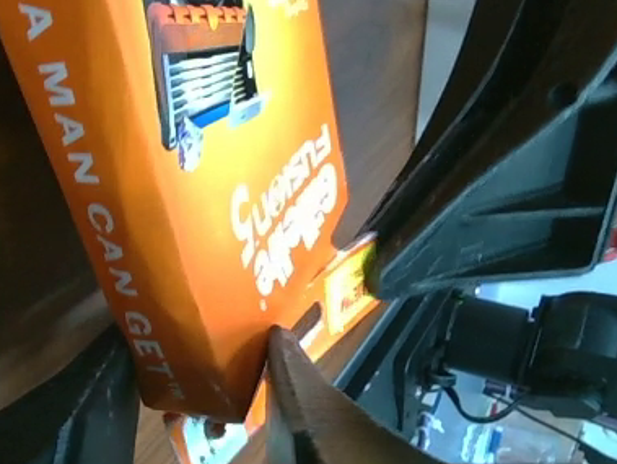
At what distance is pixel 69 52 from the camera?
9.6 centimetres

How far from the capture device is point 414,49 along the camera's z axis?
367 mm

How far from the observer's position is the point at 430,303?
49.9 centimetres

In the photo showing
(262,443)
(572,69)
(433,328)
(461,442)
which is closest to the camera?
(572,69)

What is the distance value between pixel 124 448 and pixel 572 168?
0.552 feet

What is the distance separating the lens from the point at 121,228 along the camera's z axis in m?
0.113

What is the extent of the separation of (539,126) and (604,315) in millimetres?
322

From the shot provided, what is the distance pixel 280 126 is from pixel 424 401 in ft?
1.491

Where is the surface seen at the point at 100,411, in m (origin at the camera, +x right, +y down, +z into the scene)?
(-0.032, 0.028, 0.095)

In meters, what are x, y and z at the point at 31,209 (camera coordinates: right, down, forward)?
(-0.066, -0.005, 0.145)

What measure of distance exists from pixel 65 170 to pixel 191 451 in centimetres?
7.8

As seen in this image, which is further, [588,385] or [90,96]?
[588,385]

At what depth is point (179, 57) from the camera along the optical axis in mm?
112

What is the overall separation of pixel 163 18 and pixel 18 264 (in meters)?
0.074

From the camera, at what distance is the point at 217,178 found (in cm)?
12.6

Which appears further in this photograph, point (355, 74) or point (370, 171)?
point (370, 171)

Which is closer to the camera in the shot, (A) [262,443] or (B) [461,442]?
(A) [262,443]

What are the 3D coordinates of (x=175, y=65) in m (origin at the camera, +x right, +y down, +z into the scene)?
(-0.024, -0.029, 0.111)

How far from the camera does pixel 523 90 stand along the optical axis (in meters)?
0.204

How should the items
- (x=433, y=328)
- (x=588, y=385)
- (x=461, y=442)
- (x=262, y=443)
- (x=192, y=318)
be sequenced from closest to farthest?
(x=192, y=318) < (x=262, y=443) < (x=588, y=385) < (x=433, y=328) < (x=461, y=442)

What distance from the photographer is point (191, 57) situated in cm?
11.5

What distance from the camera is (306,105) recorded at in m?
0.166

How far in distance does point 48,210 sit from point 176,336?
0.168 ft
